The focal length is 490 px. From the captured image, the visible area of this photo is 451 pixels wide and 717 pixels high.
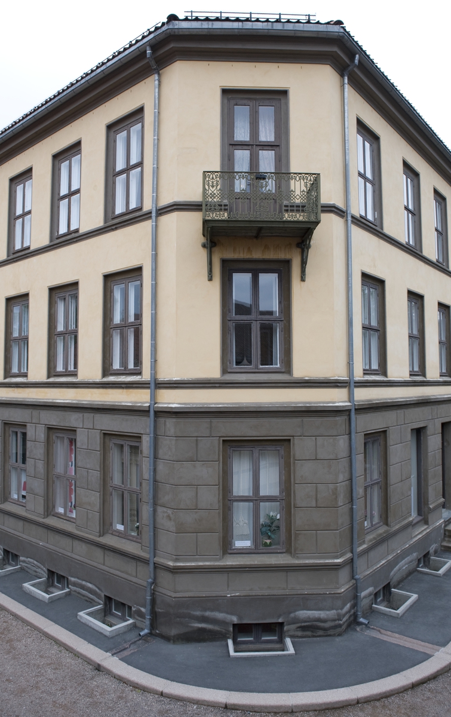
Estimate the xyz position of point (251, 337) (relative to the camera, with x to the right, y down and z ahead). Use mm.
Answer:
(508, -410, 9523)

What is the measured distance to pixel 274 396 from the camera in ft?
30.0

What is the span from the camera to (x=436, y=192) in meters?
15.0

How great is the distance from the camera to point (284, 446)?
9.32 meters

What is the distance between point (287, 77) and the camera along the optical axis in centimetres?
961

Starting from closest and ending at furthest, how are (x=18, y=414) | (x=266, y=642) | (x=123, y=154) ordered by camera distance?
(x=266, y=642) → (x=123, y=154) → (x=18, y=414)

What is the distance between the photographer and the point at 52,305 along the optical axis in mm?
12398

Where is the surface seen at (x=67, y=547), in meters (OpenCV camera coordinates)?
(-3.61, 4.31, 11.27)

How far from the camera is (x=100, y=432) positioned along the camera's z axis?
35.0 feet

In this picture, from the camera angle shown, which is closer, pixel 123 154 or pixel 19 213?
pixel 123 154

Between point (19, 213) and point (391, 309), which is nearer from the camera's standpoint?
point (391, 309)

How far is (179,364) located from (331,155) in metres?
4.98

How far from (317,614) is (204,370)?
4.89 m

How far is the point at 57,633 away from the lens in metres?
9.18

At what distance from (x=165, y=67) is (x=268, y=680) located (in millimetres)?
11109

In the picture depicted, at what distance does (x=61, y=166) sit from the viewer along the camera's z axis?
12352 mm

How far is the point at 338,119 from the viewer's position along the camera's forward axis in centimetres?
979

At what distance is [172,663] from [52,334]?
7.81 meters

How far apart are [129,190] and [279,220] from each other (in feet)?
12.3

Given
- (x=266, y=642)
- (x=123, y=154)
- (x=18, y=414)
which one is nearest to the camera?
(x=266, y=642)

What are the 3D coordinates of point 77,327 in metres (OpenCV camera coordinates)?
(-3.50, -0.73, 11.65)

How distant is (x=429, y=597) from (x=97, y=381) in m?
8.65

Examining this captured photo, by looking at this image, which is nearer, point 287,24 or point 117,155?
point 287,24
